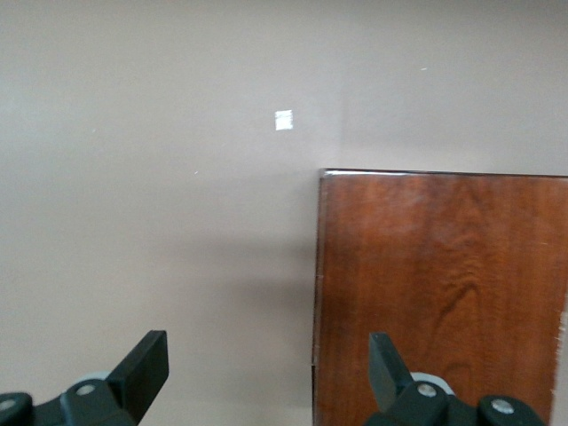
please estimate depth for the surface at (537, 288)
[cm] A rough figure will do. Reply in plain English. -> From the viewpoint of this photo, the surface at (537, 288) is 36 cm away.
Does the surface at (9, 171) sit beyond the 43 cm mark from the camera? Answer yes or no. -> Yes
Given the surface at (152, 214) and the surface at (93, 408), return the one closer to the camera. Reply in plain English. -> Measured from the camera, the closer of the surface at (152, 214) and the surface at (93, 408) is the surface at (93, 408).
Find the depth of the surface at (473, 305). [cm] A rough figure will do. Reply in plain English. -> The depth of the surface at (473, 305) is 36 cm.
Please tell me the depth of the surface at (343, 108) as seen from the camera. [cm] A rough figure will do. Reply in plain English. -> Looking through the camera, the surface at (343, 108) is about 55 cm away.
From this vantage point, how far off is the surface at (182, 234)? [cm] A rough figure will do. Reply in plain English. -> The surface at (182, 234) lies at roughly 59 cm from the camera.
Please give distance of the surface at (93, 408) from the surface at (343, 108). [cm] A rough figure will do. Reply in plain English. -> A straight line from the surface at (93, 408) to the surface at (343, 108) would be 52 cm long.
